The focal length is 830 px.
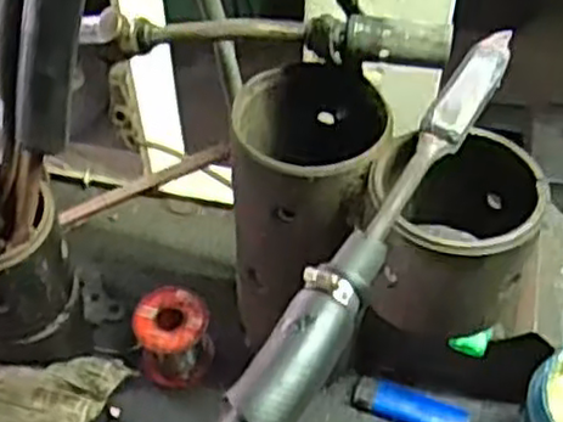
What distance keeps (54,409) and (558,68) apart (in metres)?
2.51

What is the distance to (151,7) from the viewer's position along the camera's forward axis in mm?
578

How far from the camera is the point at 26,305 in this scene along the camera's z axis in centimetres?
51.1

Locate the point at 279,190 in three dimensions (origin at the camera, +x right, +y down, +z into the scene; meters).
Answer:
(-0.002, -0.011, 0.457)

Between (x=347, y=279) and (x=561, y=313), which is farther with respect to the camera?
(x=561, y=313)

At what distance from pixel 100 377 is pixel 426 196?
260 millimetres

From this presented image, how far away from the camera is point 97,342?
2.119ft

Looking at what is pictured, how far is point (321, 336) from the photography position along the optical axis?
0.36 m

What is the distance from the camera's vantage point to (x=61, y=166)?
72.3 centimetres

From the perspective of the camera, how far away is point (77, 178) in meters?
0.73

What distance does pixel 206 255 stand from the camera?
0.69 m

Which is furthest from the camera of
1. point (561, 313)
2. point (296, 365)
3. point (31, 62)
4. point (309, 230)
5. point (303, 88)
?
point (561, 313)

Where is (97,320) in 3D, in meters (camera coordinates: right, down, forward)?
(-0.146, 0.087, 0.652)

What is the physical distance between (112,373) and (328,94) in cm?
25.0

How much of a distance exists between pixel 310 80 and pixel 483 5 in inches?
94.45

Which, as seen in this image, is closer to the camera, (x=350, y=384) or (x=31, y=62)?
(x=31, y=62)

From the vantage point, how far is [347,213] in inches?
18.30

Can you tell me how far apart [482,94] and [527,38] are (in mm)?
2500

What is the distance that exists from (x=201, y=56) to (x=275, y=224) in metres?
0.22

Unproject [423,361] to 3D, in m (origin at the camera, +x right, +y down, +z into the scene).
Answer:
(0.105, 0.112, 0.621)

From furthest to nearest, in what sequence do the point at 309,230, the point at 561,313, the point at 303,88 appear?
the point at 561,313 → the point at 303,88 → the point at 309,230

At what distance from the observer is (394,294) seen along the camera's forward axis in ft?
1.46

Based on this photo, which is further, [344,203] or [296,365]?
[344,203]
